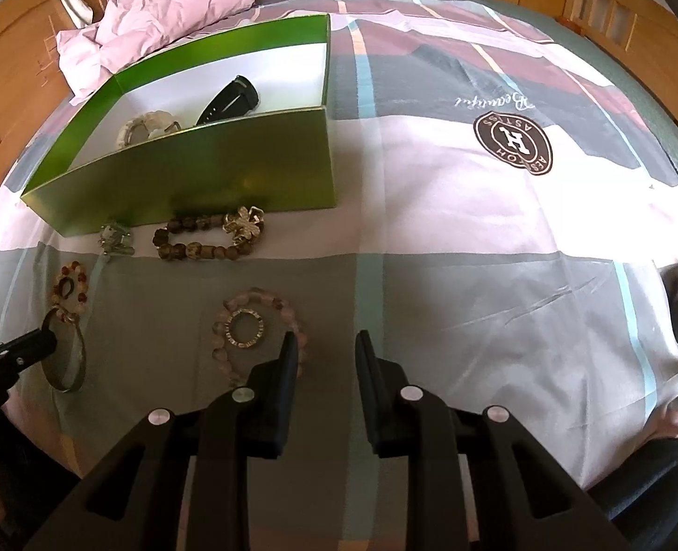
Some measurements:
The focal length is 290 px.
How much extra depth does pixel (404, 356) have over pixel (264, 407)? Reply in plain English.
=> Pixel (404, 356) is 6 centimetres farther back.
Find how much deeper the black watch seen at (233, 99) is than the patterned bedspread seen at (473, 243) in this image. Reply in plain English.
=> It's 5 centimetres farther away.
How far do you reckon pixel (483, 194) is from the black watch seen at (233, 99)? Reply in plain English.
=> The distance is about 22 centimetres.
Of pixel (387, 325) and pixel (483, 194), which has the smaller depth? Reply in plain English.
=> It looks like pixel (387, 325) is nearer.
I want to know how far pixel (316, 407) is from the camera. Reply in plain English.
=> 13 centimetres from the camera.
